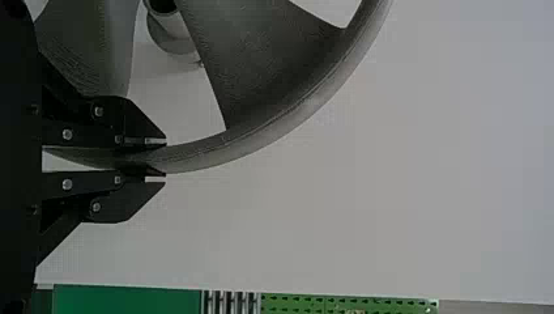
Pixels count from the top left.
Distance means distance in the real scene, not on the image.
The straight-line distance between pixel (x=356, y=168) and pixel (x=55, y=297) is 40.7 cm.
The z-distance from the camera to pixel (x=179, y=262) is 34.2 cm.
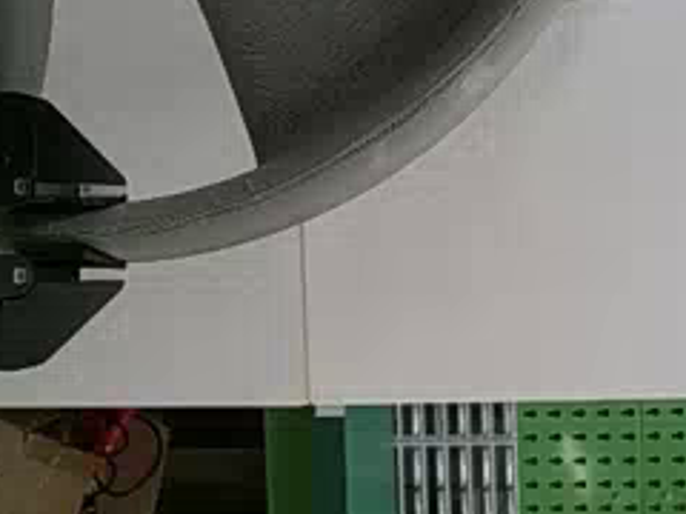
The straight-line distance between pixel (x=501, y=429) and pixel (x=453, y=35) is 109.5 cm.
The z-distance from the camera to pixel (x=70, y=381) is 44.9 cm.
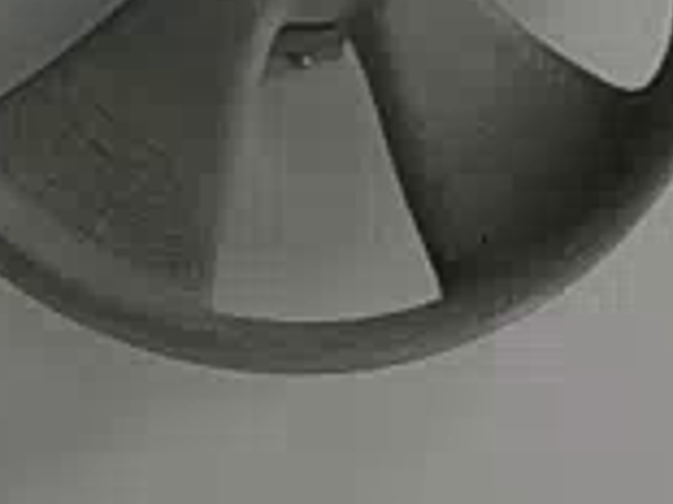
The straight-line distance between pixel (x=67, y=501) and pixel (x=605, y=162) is 23.9 cm.
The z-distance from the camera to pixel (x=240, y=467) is 37.0 cm.
